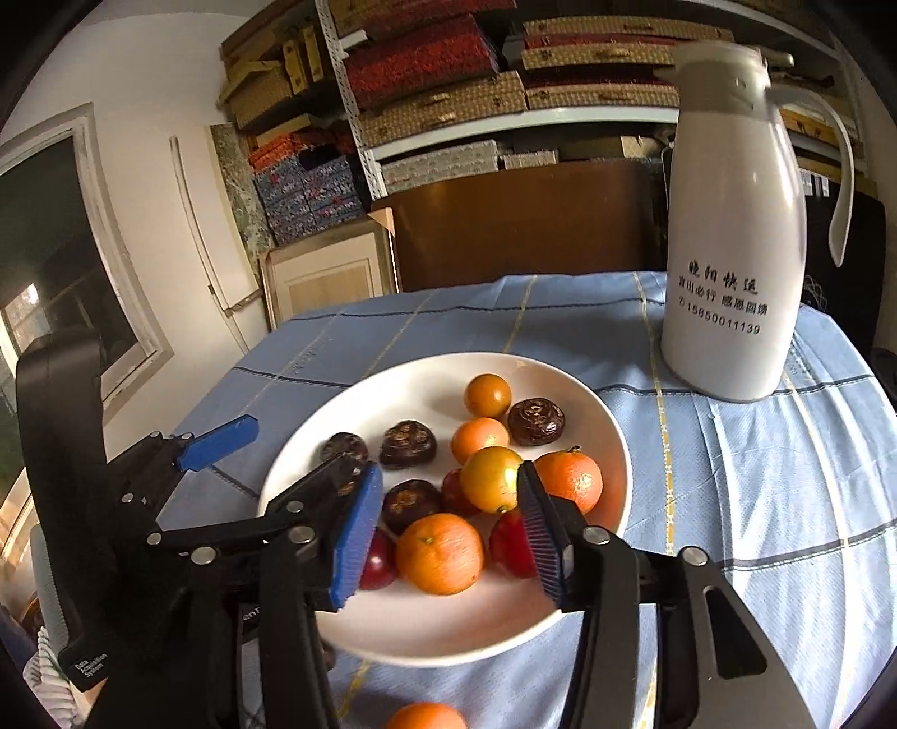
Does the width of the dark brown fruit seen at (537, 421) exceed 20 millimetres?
yes
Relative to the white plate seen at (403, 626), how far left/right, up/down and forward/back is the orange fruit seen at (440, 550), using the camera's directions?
right: 21 millimetres, up: 50 millimetres, forward: 4 millimetres
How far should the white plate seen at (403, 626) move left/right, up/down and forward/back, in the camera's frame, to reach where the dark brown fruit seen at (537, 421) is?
right: 87 millimetres, up: 105 millimetres, forward: 85 millimetres
